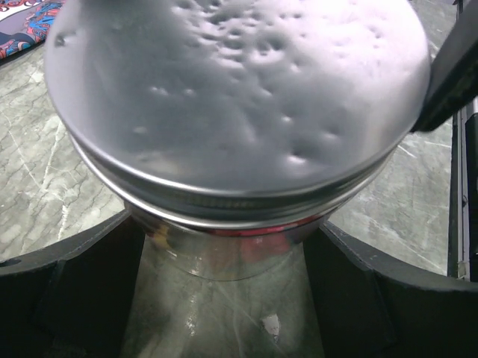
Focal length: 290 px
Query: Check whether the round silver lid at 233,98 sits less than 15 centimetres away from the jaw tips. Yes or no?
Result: yes
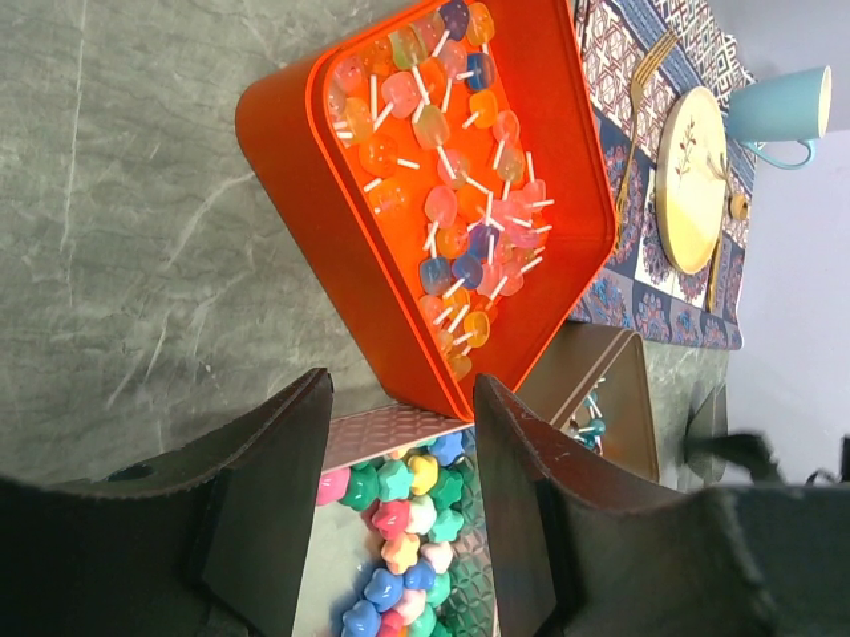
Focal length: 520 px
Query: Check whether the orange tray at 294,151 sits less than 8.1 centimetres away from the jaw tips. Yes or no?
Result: no
